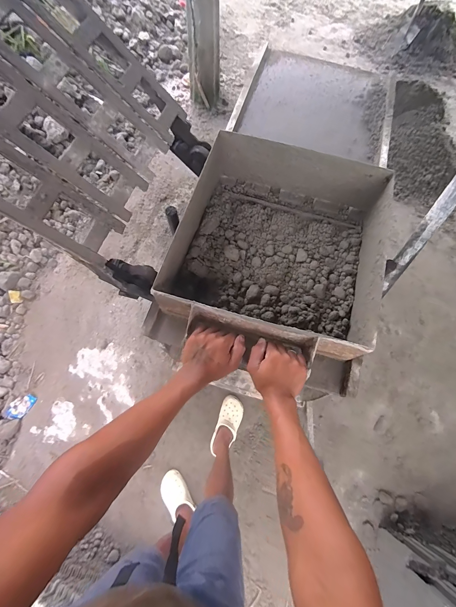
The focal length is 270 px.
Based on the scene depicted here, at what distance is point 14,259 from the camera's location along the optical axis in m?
1.674

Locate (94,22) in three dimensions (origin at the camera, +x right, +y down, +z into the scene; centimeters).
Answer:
(-29.4, -61.9, 59.6)

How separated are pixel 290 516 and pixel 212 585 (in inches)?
13.32

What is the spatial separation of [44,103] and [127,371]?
3.931 ft

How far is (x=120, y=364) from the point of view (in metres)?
1.447

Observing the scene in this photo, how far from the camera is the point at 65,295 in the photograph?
1613 millimetres

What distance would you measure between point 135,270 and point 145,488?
1150 millimetres

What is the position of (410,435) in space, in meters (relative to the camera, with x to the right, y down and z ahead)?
(0.926, 0.670, 1.379)

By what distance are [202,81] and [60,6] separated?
1.768m

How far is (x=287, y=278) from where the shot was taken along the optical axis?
701mm

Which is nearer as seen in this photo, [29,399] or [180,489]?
[180,489]

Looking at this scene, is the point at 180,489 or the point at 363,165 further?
the point at 180,489

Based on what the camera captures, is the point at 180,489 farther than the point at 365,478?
No

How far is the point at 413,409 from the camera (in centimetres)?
140.9

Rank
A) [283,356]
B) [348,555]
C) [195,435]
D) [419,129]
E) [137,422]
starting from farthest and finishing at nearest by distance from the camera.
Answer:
[419,129]
[195,435]
[283,356]
[137,422]
[348,555]

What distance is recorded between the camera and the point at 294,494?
348 millimetres

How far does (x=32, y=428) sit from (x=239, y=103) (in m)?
1.720

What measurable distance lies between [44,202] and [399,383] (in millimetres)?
1704

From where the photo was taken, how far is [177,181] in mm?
1975

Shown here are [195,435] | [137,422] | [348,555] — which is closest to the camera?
[348,555]

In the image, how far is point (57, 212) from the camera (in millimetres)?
1746

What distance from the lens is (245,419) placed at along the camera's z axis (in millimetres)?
1355

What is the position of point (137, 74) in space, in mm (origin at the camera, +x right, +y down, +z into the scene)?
(-223, -561, 663)
